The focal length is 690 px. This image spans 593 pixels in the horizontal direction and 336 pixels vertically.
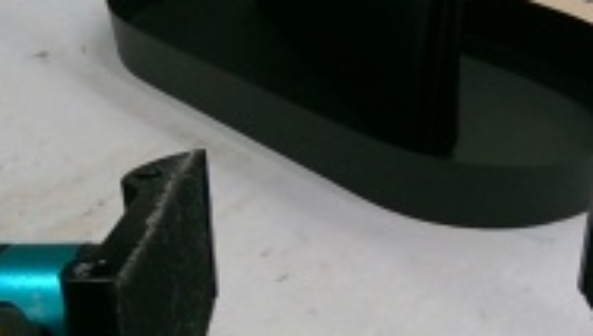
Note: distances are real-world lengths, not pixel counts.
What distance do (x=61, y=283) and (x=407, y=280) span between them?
0.573 ft

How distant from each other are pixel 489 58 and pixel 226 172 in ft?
0.540

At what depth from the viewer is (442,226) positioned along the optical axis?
0.858ft

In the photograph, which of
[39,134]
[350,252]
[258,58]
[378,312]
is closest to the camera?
[378,312]

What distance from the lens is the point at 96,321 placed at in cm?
7.6

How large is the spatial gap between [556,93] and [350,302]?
17.9 centimetres

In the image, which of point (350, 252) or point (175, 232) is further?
point (350, 252)

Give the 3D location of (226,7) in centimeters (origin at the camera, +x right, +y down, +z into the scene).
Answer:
(-4.1, -9.6, 43.5)

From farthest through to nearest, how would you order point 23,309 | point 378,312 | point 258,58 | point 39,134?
point 258,58, point 39,134, point 378,312, point 23,309

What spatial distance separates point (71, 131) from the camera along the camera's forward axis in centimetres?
32.6

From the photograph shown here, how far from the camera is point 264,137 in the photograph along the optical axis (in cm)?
30.7

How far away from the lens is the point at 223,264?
0.248 meters

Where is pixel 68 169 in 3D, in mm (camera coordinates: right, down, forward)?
(-96, 1, 300)

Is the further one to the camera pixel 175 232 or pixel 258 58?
pixel 258 58

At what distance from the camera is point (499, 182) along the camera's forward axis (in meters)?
0.246

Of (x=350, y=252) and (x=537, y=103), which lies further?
(x=537, y=103)

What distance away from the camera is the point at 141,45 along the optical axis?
1.137ft

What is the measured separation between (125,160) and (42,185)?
35 mm

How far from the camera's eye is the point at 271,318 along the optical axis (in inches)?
8.90

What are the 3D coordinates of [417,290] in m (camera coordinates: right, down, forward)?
(0.042, 0.042, 0.233)

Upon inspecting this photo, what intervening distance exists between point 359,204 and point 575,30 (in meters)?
0.157

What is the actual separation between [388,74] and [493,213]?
8.1 centimetres

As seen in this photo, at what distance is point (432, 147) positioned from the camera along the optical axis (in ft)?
0.963
